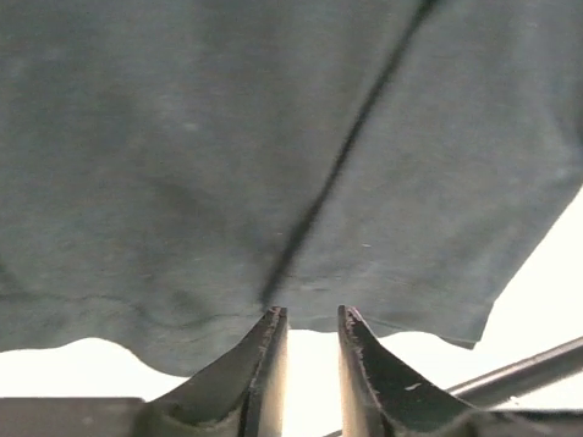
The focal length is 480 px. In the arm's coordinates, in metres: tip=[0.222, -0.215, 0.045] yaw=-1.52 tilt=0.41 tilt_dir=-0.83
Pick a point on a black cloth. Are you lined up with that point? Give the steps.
Black cloth: at (161, 151)
Spot straight below the gripper: (282, 259)
Offset right in the picture ≈ -0.035 m
Offset up in the picture ≈ 0.048 m
Picture right, in the arm's axes = (cos(yaw), sin(yaw)) = (cos(-1.52), sin(-1.52)) = (0.051, -0.999)
Picture up, in the arm's axes = (-sin(yaw), cos(yaw)) = (0.999, 0.051)
Move = offset right * picture right + offset up * picture up = -0.035 * (0.051, -0.999) + 0.048 * (0.999, 0.051) = (0.046, 0.037) m
New position = tip + move = (0.222, -0.215) + (0.046, 0.037) = (0.268, -0.178) m
Distance to move = sqrt(0.046^2 + 0.037^2) = 0.059 m
Lined up (within 0.02 m)? 0.059 >= 0.02, so no
